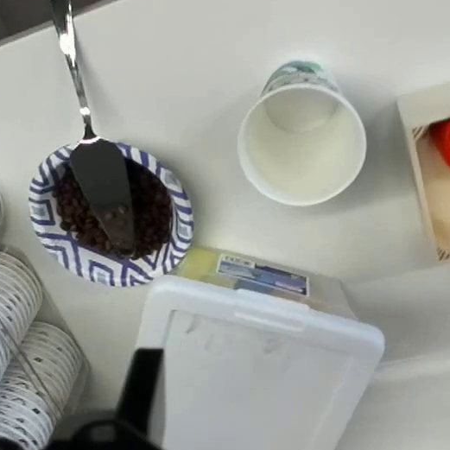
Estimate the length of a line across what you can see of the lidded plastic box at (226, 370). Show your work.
Actual size ≈ 20.7 cm
Edges: (139, 329), (345, 427)
Size in pixels = sqrt((345 - 139)^2 + (427 - 329)^2) = 228 px
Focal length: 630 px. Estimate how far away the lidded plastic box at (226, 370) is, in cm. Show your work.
Depth = focal length * actual size / size in pixels = 630 * 20.7 / 228 = 57.2 cm
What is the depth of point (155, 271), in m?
0.608
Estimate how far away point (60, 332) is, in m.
0.699
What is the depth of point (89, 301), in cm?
68.1
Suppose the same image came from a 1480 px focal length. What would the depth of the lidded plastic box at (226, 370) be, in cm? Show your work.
Depth = focal length * actual size / size in pixels = 1480 * 20.7 / 228 = 134.4 cm
